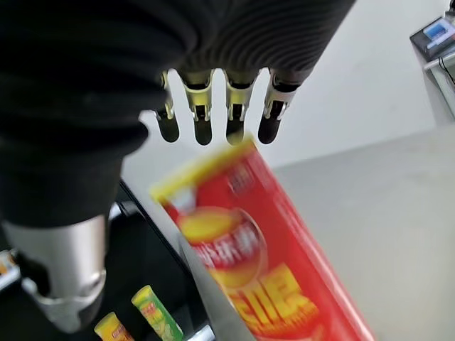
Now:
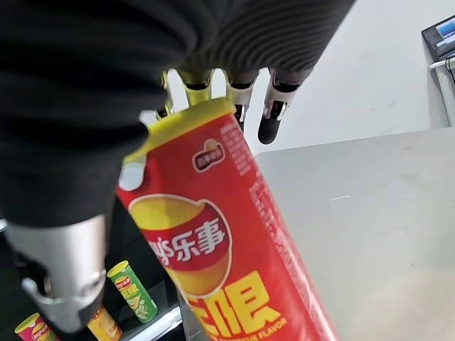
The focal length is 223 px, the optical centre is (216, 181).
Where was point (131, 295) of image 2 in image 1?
[156, 320]
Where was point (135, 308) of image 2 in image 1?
[161, 333]
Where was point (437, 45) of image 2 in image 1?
[428, 47]
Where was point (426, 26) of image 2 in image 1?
[413, 33]
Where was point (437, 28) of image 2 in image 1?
[424, 31]
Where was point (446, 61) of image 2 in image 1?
[439, 60]
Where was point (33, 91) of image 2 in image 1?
on the gripper
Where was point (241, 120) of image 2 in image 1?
on the gripper
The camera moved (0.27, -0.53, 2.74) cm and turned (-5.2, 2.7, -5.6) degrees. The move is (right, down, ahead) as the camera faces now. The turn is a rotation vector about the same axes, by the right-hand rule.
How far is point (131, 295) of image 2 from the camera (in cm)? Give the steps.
In image 1: (156, 320)
Lens distortion: small
Without the rotation = (156, 320) rotated by (5.2, -2.7, 5.6) degrees = (136, 289)
Parallax in y = 289 − 295 = -6 px, too small to triangulate
Depth ≈ 59.4 cm
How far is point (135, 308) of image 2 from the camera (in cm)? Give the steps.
In image 1: (161, 333)
Lens distortion: small
Without the rotation = (161, 333) rotated by (5.2, -2.7, 5.6) degrees = (140, 301)
Parallax in y = 301 − 308 = -7 px, too small to triangulate
Depth ≈ 59.7 cm
